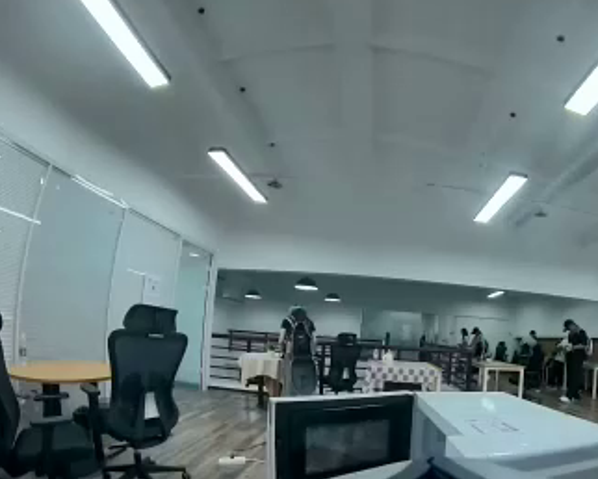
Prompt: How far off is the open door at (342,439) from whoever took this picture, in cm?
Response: about 52.6 cm

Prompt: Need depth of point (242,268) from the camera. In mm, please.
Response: about 5369 mm

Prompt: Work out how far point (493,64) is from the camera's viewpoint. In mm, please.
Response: about 2187 mm

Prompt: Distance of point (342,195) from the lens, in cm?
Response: about 520.7 cm

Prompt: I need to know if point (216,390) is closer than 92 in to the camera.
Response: no

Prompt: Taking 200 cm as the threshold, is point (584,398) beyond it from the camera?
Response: yes

